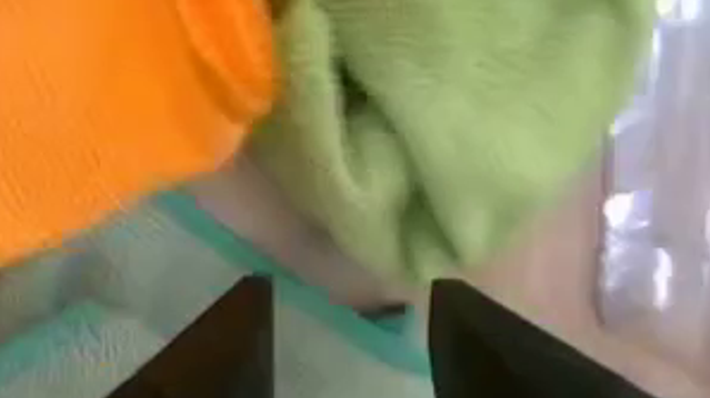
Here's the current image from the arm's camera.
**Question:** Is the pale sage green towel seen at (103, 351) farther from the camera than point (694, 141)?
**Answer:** No

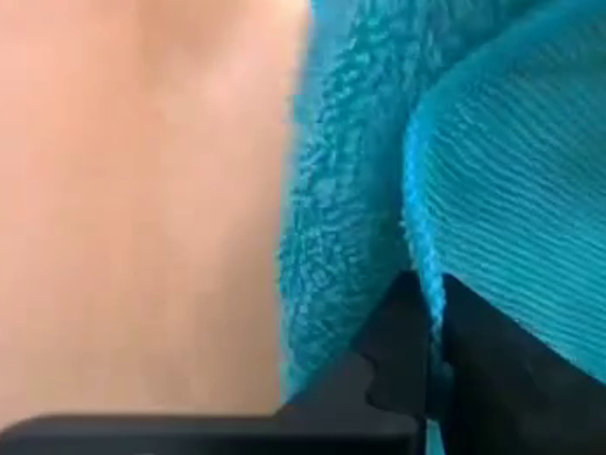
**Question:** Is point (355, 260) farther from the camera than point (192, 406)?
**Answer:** No

